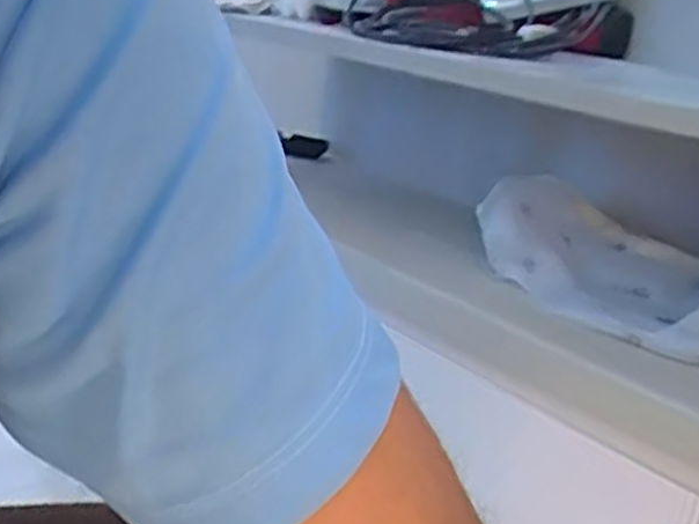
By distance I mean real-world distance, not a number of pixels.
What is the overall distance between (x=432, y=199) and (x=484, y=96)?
0.526 ft

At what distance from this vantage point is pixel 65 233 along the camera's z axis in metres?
0.181

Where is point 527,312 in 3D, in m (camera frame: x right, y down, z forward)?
(0.163, 0.047, 0.754)

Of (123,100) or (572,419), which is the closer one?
(123,100)

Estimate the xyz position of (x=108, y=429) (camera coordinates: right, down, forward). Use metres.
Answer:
(-0.060, 0.042, 0.203)

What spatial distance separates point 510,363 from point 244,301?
569 millimetres

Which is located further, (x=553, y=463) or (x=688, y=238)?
(x=688, y=238)

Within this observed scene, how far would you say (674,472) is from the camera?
63.5 centimetres

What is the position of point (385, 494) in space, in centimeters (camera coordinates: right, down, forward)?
(1.1, 6.7, 23.6)

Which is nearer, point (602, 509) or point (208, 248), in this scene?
point (208, 248)

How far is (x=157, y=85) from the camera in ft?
0.599

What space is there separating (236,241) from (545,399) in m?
0.569

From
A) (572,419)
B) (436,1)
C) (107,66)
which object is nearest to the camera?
(107,66)

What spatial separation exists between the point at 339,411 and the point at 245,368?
29mm

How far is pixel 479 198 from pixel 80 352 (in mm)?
648

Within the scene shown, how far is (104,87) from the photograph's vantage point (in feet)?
0.578

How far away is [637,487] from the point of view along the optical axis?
667 mm

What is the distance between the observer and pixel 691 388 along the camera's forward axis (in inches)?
27.46

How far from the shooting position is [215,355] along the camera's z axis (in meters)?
0.205

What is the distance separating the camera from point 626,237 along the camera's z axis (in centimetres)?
87.3

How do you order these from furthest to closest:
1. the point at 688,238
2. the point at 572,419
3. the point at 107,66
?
the point at 688,238 → the point at 572,419 → the point at 107,66

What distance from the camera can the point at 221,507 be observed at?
211 mm

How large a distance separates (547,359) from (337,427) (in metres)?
0.518
